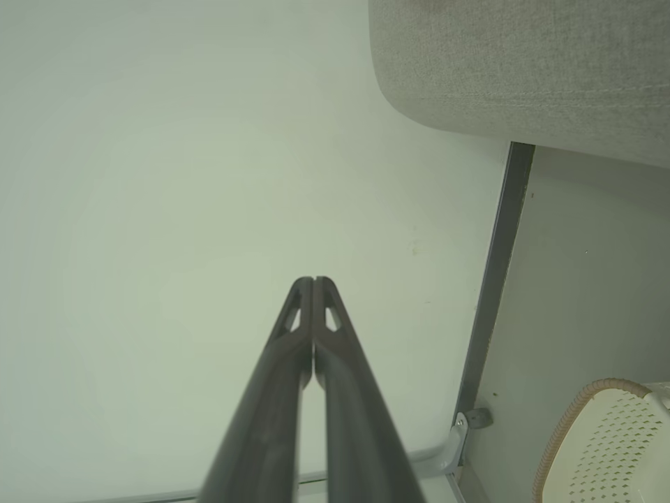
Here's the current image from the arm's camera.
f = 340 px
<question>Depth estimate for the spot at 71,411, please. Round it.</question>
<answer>Somewhere near 66 cm.</answer>
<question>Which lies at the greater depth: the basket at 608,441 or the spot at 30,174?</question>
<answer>The spot at 30,174 is more distant.</answer>
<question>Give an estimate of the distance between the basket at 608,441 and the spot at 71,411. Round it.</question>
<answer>About 94 cm, straight-line.</answer>
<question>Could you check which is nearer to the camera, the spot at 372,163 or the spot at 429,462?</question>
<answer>Looks like the spot at 372,163.</answer>
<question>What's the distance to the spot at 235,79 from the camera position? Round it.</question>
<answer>Somewhere near 50 cm.</answer>
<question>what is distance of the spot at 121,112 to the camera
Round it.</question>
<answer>It's 49 cm away.</answer>
